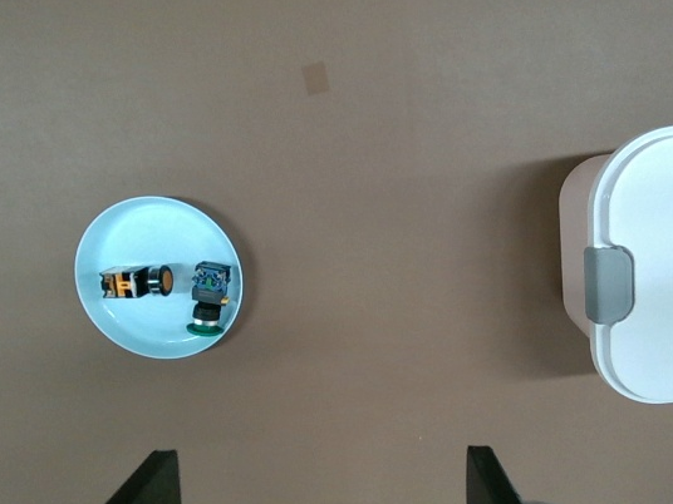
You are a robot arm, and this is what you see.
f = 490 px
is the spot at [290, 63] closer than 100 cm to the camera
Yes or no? yes
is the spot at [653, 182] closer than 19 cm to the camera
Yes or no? no
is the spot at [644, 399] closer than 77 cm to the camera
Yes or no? yes
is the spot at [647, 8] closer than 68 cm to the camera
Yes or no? yes
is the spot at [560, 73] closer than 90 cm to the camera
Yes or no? yes
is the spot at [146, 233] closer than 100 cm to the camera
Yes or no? yes
